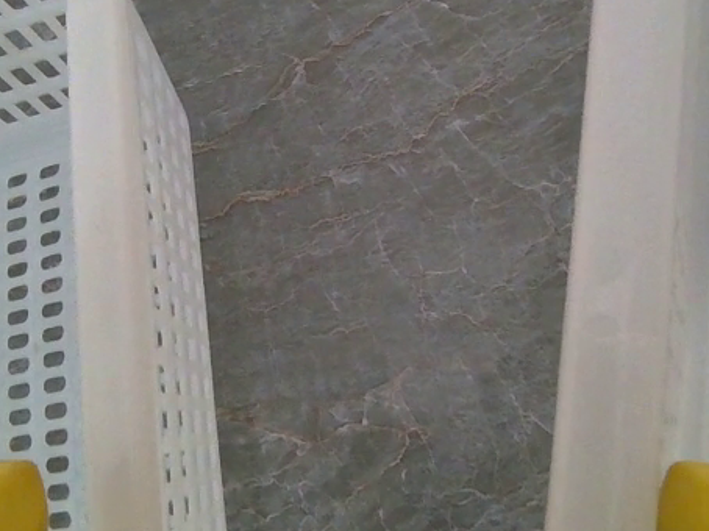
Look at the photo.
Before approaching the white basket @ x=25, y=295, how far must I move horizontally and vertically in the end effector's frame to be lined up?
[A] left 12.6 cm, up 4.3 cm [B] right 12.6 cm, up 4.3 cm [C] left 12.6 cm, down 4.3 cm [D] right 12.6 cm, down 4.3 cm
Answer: C
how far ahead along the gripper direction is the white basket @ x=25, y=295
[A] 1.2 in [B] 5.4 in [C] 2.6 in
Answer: B
